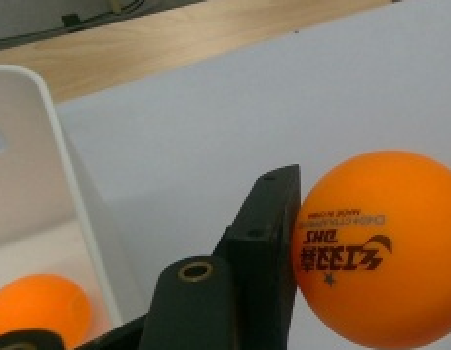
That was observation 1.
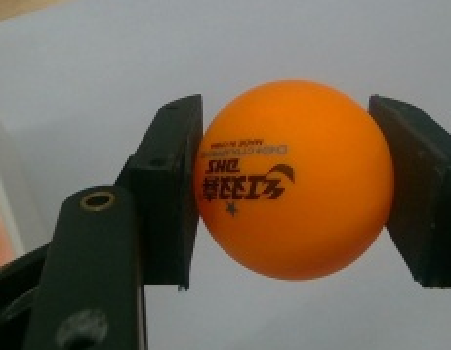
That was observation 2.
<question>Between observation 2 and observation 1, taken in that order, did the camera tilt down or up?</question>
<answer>Up.</answer>
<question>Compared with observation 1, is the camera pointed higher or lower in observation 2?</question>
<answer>Lower.</answer>
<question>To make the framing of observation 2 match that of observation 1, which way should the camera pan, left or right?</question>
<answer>Left.</answer>
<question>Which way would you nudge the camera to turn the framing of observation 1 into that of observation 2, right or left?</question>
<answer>Right.</answer>
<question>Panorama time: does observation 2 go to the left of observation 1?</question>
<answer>No.</answer>
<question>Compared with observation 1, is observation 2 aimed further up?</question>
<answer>No.</answer>
